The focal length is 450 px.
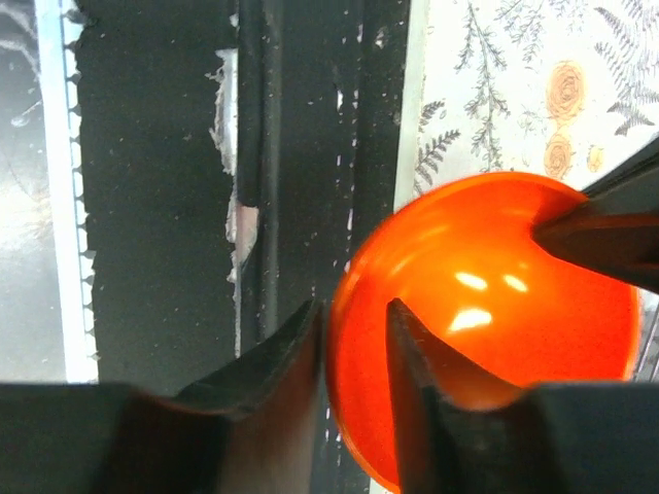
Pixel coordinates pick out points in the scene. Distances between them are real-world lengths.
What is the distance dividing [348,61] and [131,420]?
0.206 m

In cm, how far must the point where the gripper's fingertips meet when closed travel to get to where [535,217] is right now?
7.1

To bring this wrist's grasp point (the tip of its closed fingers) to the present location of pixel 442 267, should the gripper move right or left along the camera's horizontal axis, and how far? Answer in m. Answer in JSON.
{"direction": "right", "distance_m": 0.033}

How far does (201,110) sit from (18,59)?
0.062m

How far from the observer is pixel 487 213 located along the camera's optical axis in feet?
0.484

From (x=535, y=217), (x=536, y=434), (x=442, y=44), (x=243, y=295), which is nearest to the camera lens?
(x=536, y=434)

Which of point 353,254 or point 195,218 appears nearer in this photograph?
point 195,218

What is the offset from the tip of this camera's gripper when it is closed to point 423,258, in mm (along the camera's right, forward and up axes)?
(25, 7, 16)

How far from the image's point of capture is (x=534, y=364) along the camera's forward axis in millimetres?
167

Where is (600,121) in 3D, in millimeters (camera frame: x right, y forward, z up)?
(188, 296, 87)

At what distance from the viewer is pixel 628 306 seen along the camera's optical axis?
0.496 ft

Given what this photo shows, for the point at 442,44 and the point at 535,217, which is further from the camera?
the point at 442,44

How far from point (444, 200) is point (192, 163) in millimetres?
110

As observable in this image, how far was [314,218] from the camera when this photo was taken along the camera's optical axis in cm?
22.1

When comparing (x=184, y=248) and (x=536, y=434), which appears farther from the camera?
(x=184, y=248)

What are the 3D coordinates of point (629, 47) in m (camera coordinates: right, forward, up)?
(0.207, 0.294, 0.138)

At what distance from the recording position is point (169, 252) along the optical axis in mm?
193

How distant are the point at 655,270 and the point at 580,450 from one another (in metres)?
0.124

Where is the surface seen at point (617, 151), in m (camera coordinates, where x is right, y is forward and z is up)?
(0.209, 0.311, 0.069)

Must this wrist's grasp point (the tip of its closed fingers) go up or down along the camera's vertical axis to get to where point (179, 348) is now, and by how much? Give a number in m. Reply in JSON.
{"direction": "down", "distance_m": 0.025}

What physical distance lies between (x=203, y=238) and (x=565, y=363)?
15.6 centimetres

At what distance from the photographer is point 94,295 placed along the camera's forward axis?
0.184 metres

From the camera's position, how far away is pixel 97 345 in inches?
7.43

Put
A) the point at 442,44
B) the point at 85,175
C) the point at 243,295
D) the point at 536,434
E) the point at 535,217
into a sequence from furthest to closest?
the point at 442,44, the point at 243,295, the point at 85,175, the point at 535,217, the point at 536,434

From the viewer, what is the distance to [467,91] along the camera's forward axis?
245mm

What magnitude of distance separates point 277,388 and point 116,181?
0.447 ft

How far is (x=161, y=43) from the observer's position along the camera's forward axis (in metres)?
0.176
